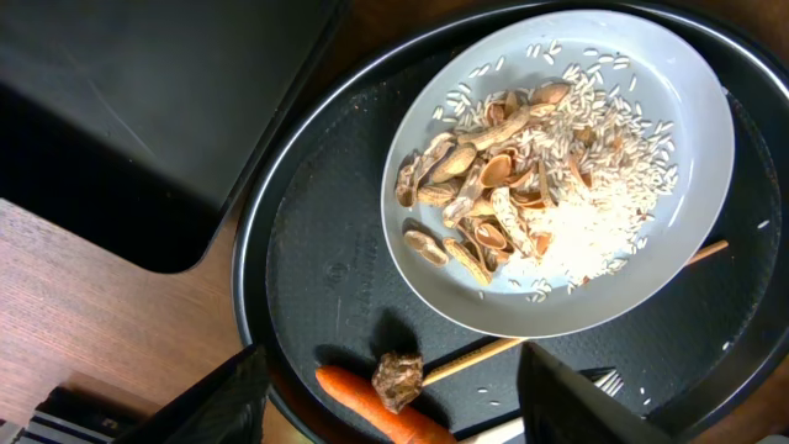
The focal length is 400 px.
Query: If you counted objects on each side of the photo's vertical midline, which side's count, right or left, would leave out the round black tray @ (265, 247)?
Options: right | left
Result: right
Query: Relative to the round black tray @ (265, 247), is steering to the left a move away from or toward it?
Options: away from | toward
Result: toward
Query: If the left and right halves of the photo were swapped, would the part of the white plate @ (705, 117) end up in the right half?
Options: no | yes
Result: no
